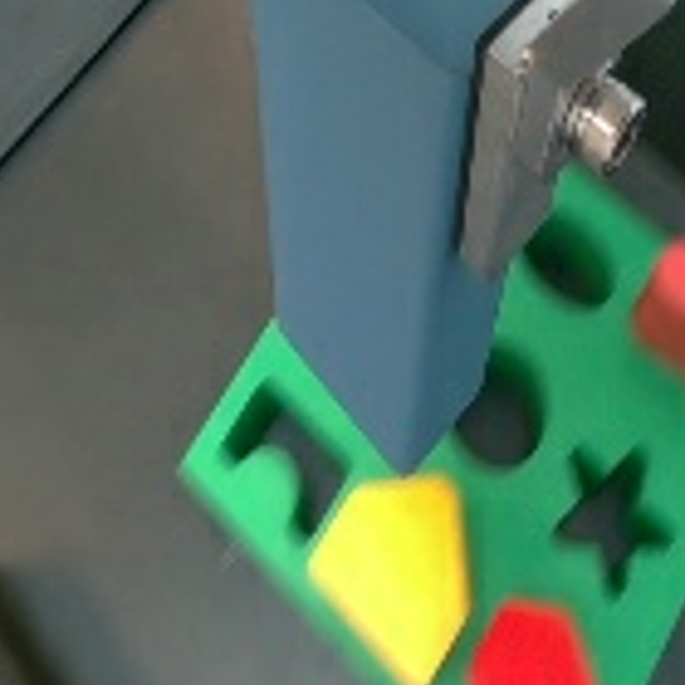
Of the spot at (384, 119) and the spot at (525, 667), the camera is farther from the spot at (525, 667).
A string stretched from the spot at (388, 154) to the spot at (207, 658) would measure 350 mm.
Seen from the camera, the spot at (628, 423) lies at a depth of 386 mm.
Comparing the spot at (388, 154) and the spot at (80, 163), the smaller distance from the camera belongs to the spot at (388, 154).
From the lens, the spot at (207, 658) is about 433 mm away.
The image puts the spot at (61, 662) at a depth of 442 mm.
